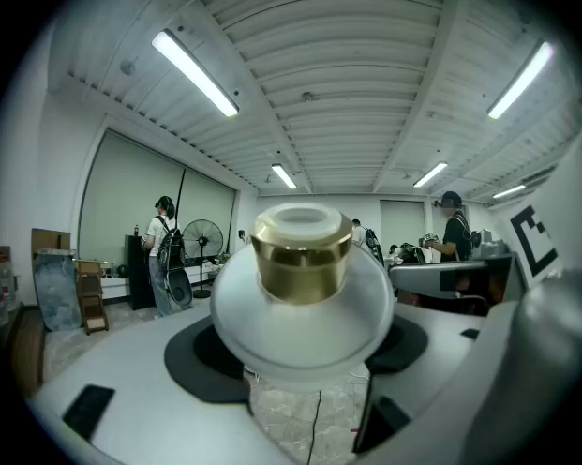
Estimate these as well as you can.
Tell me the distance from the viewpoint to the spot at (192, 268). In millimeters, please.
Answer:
2715 mm.
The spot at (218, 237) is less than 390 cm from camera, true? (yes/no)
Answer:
Yes.
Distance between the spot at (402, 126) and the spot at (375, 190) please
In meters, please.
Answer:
2.323 m.
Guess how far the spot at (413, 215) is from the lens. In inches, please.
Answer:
141.0 in.
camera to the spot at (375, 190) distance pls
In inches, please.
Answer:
140.8 in.
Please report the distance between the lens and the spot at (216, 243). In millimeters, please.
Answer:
2532 mm.
